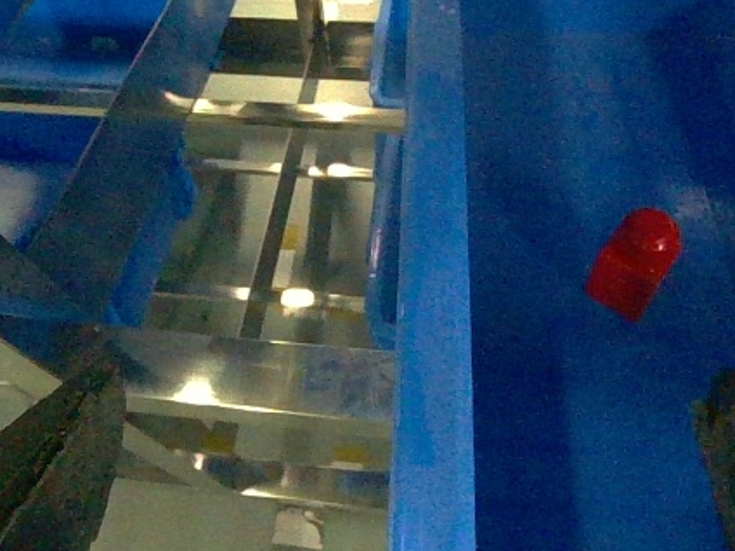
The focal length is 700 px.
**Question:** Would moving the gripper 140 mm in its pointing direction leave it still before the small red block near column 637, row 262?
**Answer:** yes

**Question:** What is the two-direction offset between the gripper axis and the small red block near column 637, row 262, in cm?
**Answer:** Shift 12.6 cm right and 11.1 cm down.

